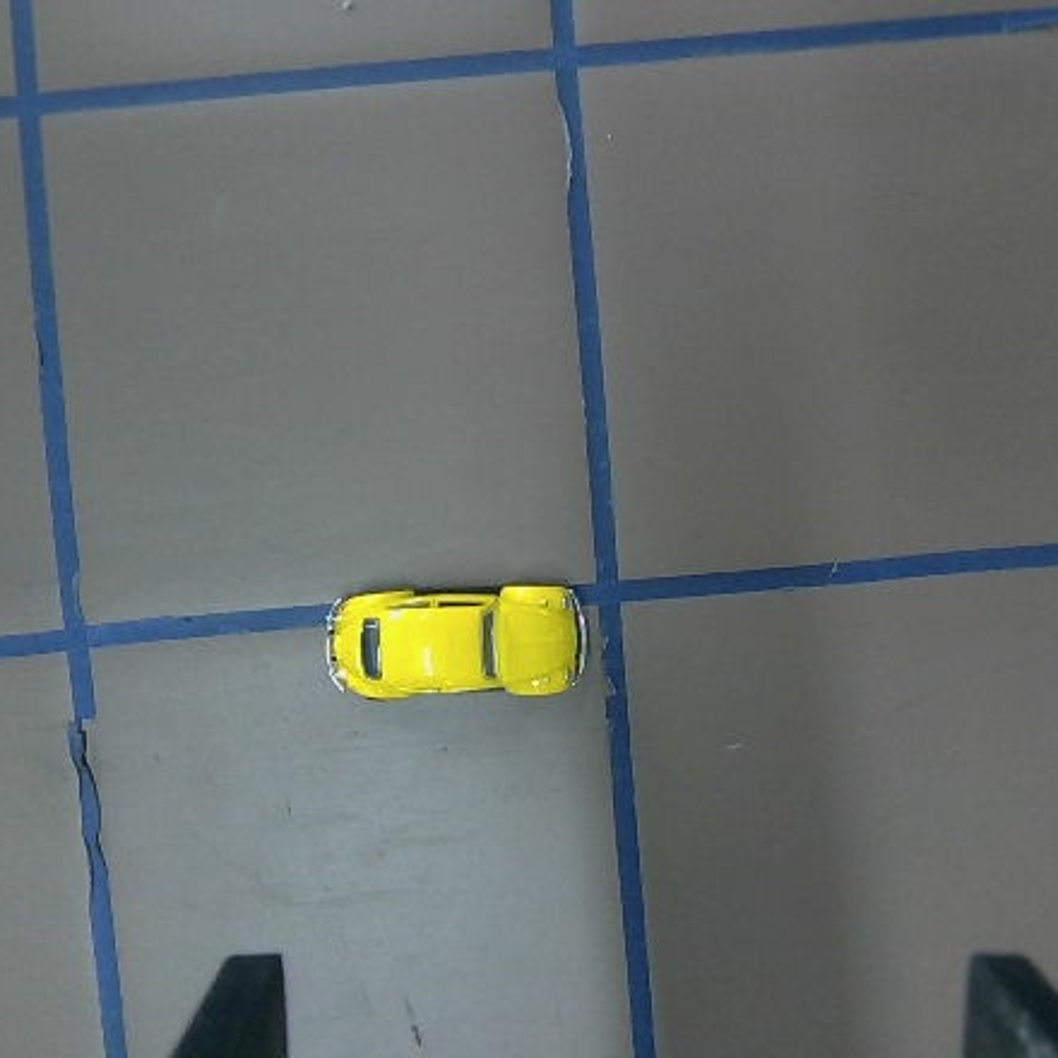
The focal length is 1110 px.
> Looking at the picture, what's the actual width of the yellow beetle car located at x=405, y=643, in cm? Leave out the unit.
4.2
